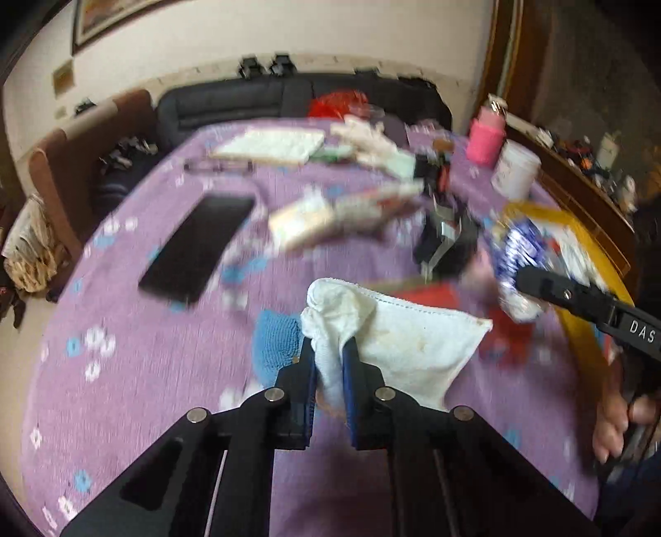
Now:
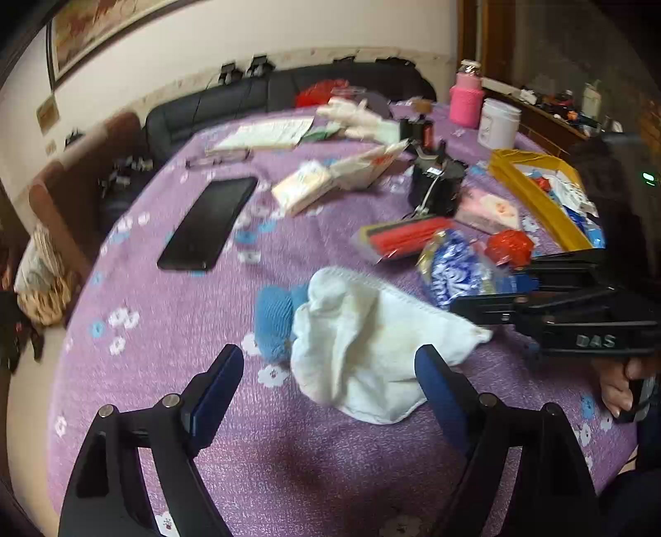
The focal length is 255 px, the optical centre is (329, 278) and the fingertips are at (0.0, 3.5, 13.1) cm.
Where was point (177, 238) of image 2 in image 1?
[162, 258]
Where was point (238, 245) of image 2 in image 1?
[224, 284]
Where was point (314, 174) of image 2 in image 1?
[316, 213]
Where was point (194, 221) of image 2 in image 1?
[182, 242]
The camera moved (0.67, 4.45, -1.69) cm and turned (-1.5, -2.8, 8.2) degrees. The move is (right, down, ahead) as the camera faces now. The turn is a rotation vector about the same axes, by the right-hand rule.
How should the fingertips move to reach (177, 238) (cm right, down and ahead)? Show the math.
Match in image 1: (162, 258)
Lens distortion: too large to triangulate
Estimated depth ≈ 25.2 cm
Right of the camera ≈ -17.5 cm
Down from the camera ≈ -4.6 cm
Offset = (right, down, depth) - fingertips = (-17.5, -4.6, 25.2) - (0.0, 3.5, 13.1) = (-17.5, -8.1, 12.1) cm
Between the fingers? no
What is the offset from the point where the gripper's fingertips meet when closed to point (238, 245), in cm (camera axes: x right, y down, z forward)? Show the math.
Match in image 1: (224, 284)
Lens distortion: small
Without the rotation = (224, 284) rotated by (1.5, 2.8, -8.2) degrees = (240, 291)
Parallax in y = 291 - 245 = 46 px
Pixels from centre = 291 - 278 = 13 px
Depth = (focal length × move down - pixels from centre × move ahead) / parallax = (255 × 4.45 - 13 × (-1.69)) / 46 = (1134.75 - (-21.97)) / 46 = 1156.72 / 46 = 25.1 cm
Right of the camera ≈ -9.4 cm
Down from the camera ≈ -3.3 cm
Offset = (right, down, depth) - fingertips = (-9.4, -3.3, 25.1) - (0.0, 3.5, 13.1) = (-9.4, -6.8, 12.0) cm
Between the fingers? no
